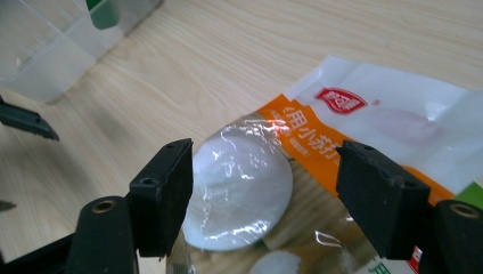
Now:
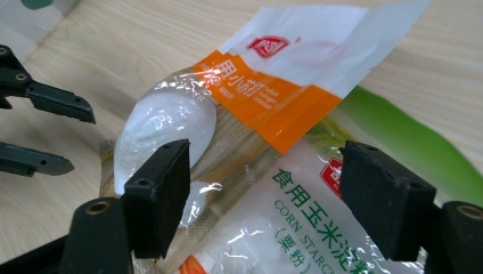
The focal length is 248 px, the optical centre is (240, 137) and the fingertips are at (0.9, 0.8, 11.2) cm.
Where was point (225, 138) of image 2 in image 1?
[307, 204]
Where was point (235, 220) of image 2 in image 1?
out of view
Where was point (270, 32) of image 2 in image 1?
[340, 85]
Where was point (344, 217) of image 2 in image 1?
out of view
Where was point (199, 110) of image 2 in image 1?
[270, 160]
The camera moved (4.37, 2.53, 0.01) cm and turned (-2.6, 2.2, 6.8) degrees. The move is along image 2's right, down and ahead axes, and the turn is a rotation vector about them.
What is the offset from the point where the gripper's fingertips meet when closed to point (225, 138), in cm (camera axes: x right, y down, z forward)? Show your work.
Same point in image 1: (307, 204)
Lens distortion: small
With the camera's turn undone = (307, 204) rotated by (2.6, -2.2, -6.8) degrees = (303, 184)
Shift in x = 303 - 225 = 78 px
Pixels from centre = 303 - 240 = 63 px
Depth = (focal length * move right - pixels from centre * move ahead) / shift = (248 * 4.37 - 63 * 0.01) / 78 = (1083.76 - 0.63) / 78 = 1083.13 / 78 = 13.9 cm
Right of the camera = (x - centre x) * depth / focal length = (225 - 240) * 13.9 / 248 = -0.8 cm
Down from the camera = (y - centre y) * depth / focal length = (138 - 137) * 13.9 / 248 = 0.1 cm
Offset = (right, down, depth) - fingertips = (-0.8, 0.1, 13.9) - (0.9, 0.8, 11.2) = (-1.7, -0.7, 2.7) cm
Between the fingers? no
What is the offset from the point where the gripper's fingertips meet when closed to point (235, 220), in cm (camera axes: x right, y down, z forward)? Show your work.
Same point in image 1: out of view, so can't triangulate
Estimated depth: about 12.3 cm
Right of the camera = (x - centre x) * depth / focal length = (235 - 240) * 12.3 / 248 = -0.2 cm
Down from the camera = (y - centre y) * depth / focal length = (220 - 137) * 12.3 / 248 = 4.1 cm
Offset = (right, down, depth) - fingertips = (-0.2, 4.1, 12.3) - (0.9, 0.8, 11.2) = (-1.1, 3.3, 1.1) cm
Between the fingers? no
